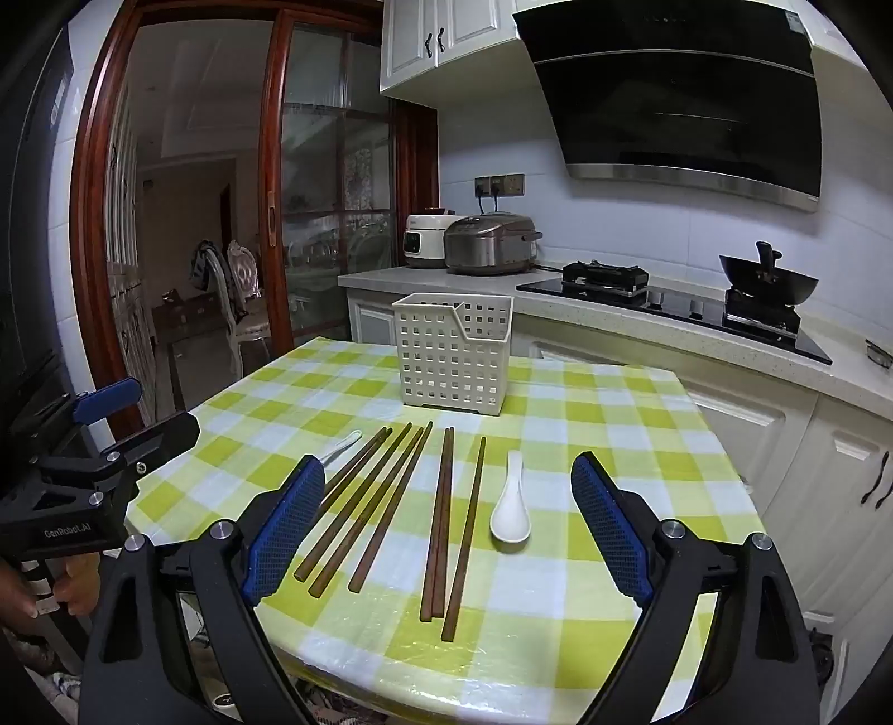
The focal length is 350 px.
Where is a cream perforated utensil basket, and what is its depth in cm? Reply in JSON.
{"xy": [454, 341], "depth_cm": 43.3}
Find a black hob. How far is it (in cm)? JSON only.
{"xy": [656, 300], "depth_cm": 65.4}
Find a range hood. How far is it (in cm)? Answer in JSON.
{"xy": [674, 116], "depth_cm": 62.7}
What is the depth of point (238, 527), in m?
0.074
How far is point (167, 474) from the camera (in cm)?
31.4
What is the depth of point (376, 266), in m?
1.634
